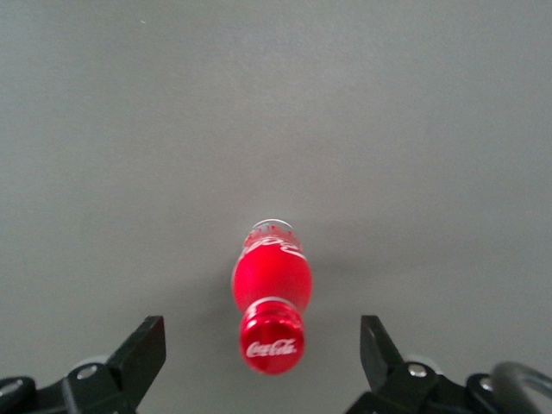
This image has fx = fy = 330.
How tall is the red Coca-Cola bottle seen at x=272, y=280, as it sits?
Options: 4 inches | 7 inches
7 inches
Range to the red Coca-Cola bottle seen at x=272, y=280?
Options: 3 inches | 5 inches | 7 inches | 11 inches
7 inches
